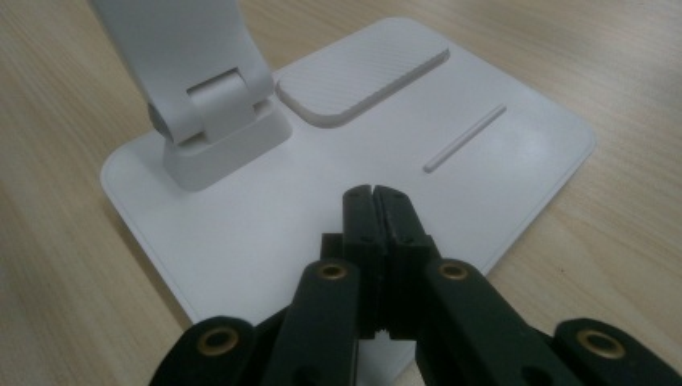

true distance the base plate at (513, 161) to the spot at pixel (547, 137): 23 millimetres
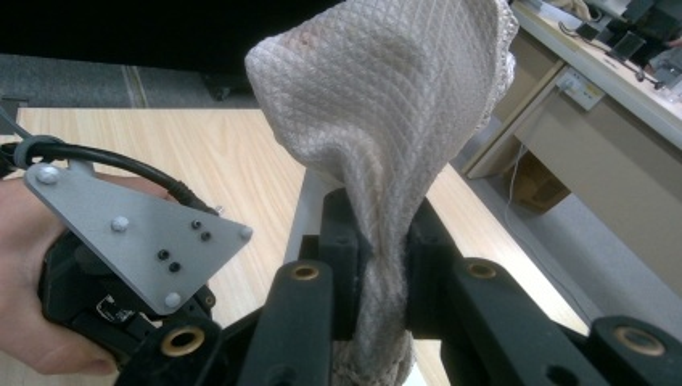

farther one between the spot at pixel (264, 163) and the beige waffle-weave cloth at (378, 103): The spot at pixel (264, 163)
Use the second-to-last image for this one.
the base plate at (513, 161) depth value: 138 millimetres
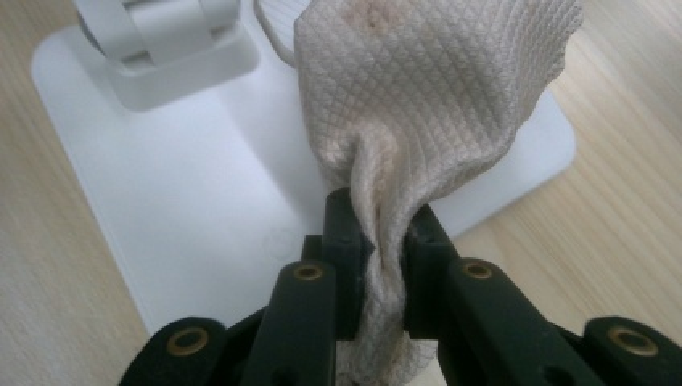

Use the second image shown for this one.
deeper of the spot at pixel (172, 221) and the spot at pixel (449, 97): The spot at pixel (172, 221)
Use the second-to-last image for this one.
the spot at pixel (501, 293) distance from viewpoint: 62 millimetres
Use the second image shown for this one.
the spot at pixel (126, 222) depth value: 137 millimetres
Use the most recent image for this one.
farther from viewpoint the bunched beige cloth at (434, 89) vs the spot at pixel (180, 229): The spot at pixel (180, 229)
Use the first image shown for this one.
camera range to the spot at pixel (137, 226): 113 millimetres
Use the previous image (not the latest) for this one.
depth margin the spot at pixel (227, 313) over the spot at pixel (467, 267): 217 millimetres
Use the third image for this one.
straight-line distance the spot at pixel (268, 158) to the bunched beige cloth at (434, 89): 61 millimetres
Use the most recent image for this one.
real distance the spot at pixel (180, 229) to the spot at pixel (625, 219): 179 millimetres
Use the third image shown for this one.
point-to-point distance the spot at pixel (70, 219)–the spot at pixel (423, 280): 116 millimetres
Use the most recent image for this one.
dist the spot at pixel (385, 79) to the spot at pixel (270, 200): 56 millimetres
